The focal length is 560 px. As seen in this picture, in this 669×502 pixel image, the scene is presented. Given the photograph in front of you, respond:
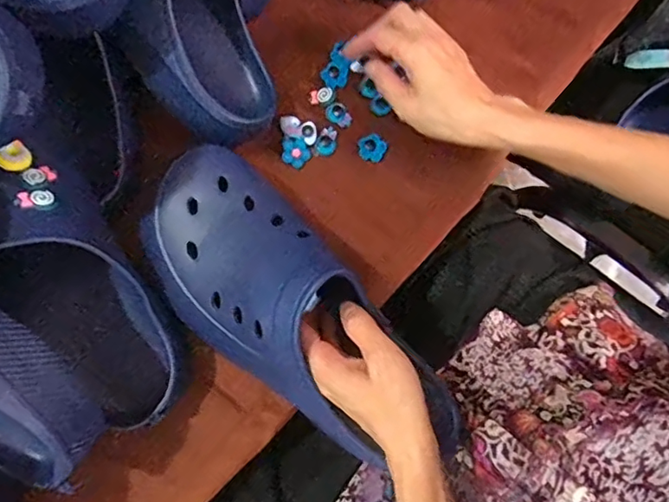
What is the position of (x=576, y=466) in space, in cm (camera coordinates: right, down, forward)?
(15.3, 13.6, 35.2)

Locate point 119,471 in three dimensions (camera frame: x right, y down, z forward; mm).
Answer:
(-170, 173, 438)

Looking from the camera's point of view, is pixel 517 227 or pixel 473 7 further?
pixel 517 227

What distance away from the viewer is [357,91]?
0.522 metres

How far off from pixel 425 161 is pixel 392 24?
12.2 cm

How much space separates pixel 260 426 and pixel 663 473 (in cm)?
29.5

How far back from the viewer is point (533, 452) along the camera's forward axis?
16.93 inches

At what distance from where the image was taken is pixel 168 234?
16.68 inches

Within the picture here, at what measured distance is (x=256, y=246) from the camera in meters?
0.414

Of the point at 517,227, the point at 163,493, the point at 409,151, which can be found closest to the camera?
the point at 163,493

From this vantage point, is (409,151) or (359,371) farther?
(409,151)

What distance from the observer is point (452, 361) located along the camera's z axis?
1.762ft

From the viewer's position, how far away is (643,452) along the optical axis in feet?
1.067

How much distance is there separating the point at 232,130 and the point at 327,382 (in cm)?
21.3

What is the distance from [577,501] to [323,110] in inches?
14.51

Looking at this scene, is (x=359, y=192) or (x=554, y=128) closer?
(x=554, y=128)

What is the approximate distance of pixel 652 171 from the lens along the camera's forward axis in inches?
15.65

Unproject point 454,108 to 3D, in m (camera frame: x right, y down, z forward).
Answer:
(0.092, -0.108, 0.424)

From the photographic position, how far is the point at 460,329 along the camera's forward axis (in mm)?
567

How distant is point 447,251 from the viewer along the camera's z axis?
585 mm

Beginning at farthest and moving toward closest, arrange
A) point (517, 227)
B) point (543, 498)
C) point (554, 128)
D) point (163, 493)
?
point (517, 227)
point (163, 493)
point (554, 128)
point (543, 498)

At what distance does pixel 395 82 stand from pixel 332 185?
10.3 cm

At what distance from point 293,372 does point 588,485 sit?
0.200 m
